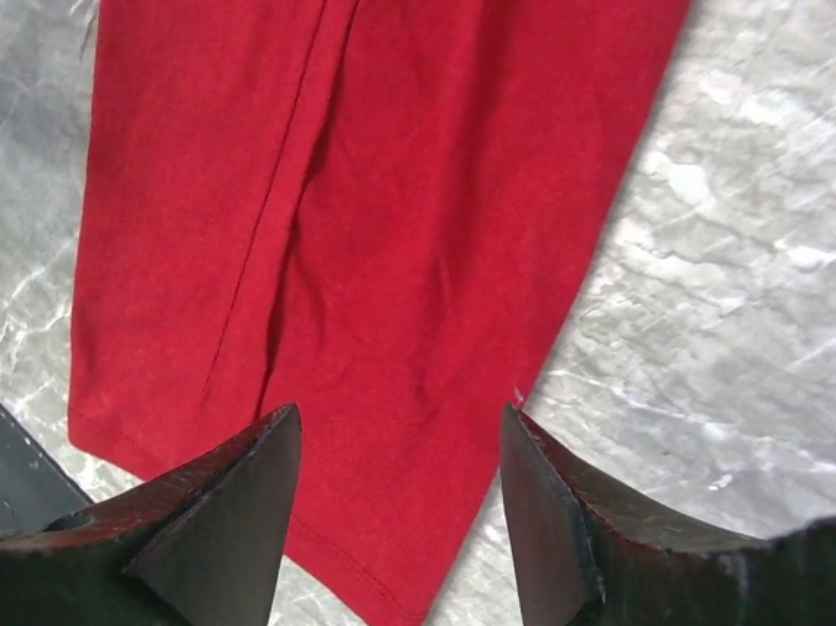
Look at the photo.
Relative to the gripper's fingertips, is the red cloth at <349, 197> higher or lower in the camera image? The red cloth at <349, 197> is higher in the camera image.
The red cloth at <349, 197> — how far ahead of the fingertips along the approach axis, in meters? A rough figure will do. Estimated 0.11 m.
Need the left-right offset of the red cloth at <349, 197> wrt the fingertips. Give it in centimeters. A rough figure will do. It comes to 2 cm left.
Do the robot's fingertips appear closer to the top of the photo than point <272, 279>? No.
